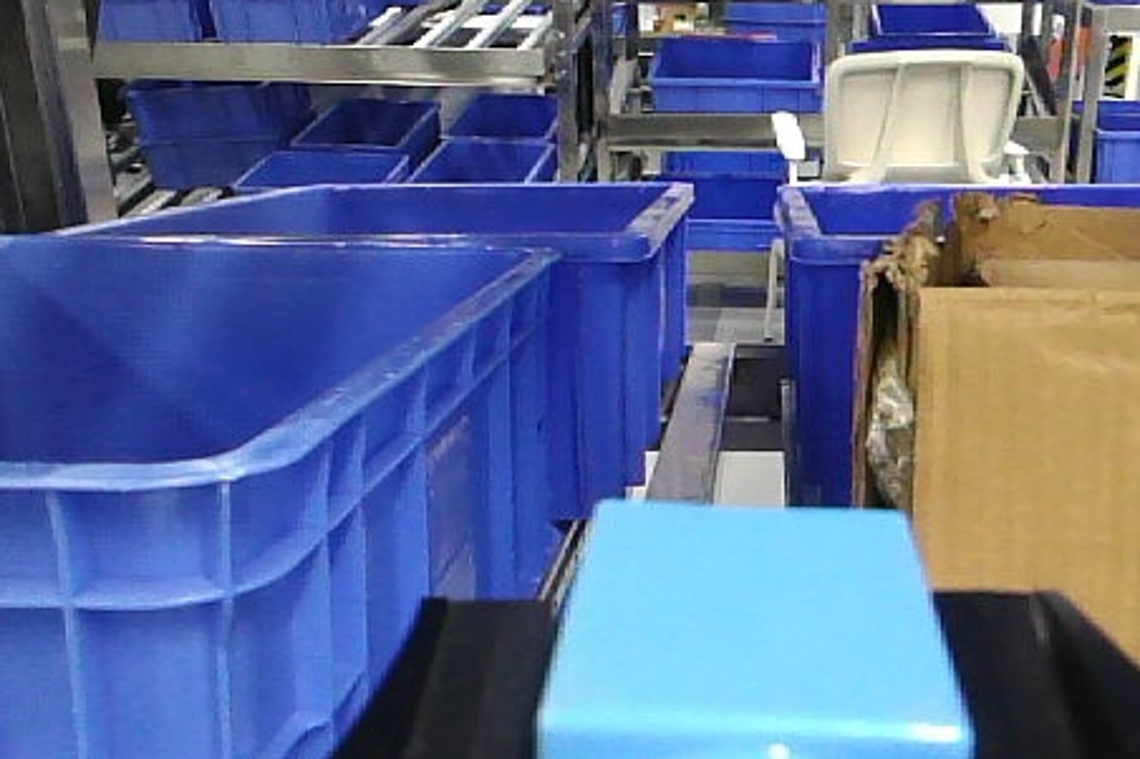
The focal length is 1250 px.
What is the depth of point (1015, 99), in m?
2.321
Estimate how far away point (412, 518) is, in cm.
40.2
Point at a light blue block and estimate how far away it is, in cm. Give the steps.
Position in the image: (755, 730)
Opposite edges: (538, 747), (969, 747)
Size in pixels = 969 − 538 = 431 px
Real size ≈ 2.9 cm
Depth = focal length × real size / size in pixels = 1250 × 2.9 / 431 = 8.4 cm
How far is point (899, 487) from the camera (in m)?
0.383
